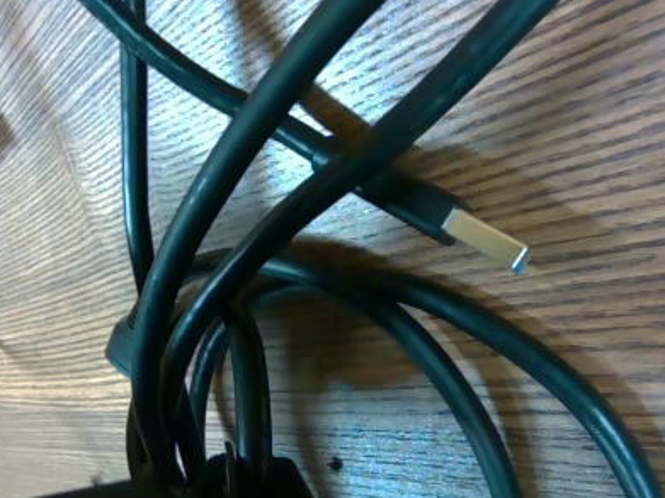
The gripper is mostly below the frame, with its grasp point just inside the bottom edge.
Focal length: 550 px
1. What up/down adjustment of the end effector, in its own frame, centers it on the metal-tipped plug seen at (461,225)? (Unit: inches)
1.6 inches up
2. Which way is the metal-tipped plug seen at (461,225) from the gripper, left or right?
Right
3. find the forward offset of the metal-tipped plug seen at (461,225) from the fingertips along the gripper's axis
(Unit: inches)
About 0.7 inches
